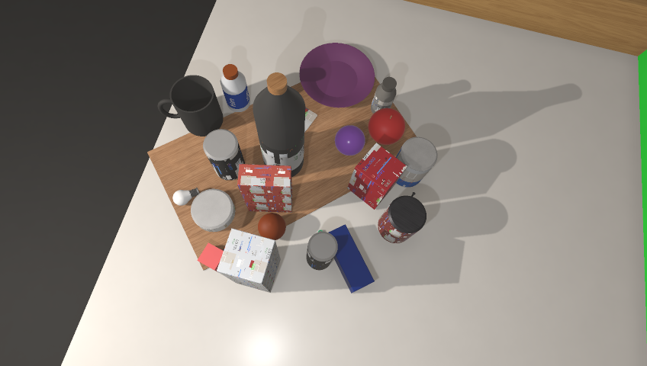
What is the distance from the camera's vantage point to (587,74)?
3.338 feet

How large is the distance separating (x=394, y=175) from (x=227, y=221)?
0.344 metres

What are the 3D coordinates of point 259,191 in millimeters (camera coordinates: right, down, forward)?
(-115, 16, 714)

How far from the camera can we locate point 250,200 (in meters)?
0.765

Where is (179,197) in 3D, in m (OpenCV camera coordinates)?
(-0.293, 0.030, 0.812)

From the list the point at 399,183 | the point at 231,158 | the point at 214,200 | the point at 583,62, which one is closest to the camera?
the point at 231,158

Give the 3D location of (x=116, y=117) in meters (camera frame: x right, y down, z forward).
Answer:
(-0.807, -0.257, 1.553)

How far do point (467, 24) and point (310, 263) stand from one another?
752mm

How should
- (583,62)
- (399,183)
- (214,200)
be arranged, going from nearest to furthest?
(214,200), (399,183), (583,62)

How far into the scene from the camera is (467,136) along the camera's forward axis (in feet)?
3.078

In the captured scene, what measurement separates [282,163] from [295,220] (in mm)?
133

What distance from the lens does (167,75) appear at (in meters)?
1.628

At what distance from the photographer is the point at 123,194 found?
4.775 feet

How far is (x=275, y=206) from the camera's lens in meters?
0.803

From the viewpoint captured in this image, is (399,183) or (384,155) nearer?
(384,155)

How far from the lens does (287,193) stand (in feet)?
2.362

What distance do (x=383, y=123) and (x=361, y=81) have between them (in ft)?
0.536

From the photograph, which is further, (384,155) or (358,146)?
(358,146)

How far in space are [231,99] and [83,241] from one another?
2.991 feet

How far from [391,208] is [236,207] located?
326 mm

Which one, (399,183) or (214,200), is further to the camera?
(399,183)

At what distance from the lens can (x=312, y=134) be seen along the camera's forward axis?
0.912 m

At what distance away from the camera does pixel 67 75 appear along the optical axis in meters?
1.600
